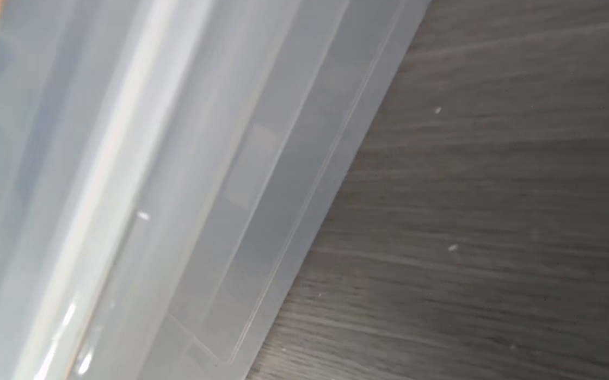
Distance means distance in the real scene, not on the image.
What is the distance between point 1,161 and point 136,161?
40 millimetres

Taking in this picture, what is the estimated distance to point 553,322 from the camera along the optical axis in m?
0.119

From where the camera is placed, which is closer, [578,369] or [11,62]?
[11,62]

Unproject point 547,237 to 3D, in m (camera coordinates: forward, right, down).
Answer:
(0.125, 0.073, 0.015)

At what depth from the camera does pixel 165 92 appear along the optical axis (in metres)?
0.061

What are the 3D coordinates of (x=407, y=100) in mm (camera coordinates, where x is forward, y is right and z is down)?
(152, 37, -30)

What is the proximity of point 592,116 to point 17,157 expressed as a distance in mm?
157

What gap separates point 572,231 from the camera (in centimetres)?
12.3

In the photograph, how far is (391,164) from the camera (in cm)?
14.9

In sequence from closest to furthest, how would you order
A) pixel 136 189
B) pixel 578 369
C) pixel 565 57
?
pixel 136 189 < pixel 578 369 < pixel 565 57

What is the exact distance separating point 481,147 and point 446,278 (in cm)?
4.3

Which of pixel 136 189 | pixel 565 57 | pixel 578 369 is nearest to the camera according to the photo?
pixel 136 189

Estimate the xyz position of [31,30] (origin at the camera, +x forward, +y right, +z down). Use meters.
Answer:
(0.077, -0.060, -0.033)

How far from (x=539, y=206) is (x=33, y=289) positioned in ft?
0.467

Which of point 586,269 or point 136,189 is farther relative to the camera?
point 586,269

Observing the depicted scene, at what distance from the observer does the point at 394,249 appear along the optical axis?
142mm

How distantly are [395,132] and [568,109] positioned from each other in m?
0.050

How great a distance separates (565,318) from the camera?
0.118 meters

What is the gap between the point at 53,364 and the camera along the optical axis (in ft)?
0.208

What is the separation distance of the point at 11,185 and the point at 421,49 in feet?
0.465

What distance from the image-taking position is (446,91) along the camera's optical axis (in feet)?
0.483

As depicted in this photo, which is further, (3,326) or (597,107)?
(597,107)

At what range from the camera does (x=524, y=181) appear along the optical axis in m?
0.131
